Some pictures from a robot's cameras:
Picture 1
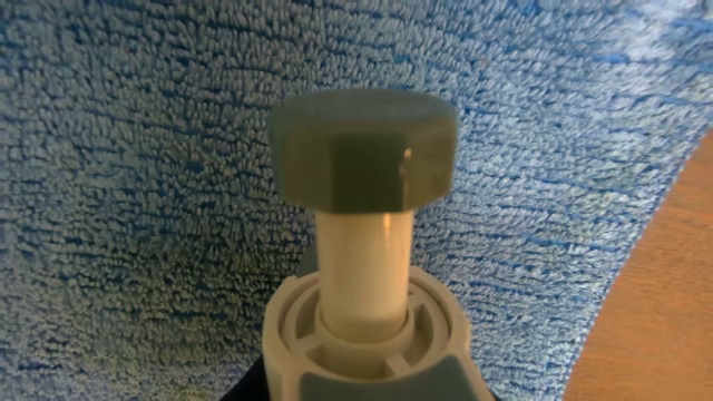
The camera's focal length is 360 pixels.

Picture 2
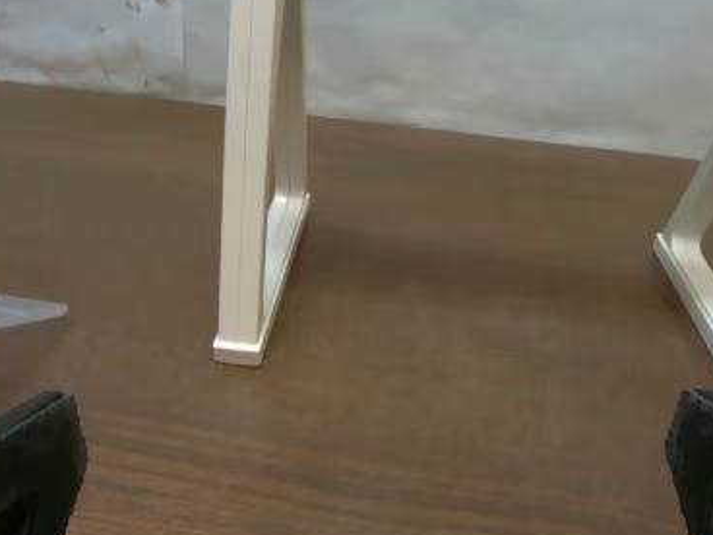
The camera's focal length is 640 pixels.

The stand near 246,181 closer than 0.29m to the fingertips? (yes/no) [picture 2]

yes

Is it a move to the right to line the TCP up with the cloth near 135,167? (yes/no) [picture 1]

no

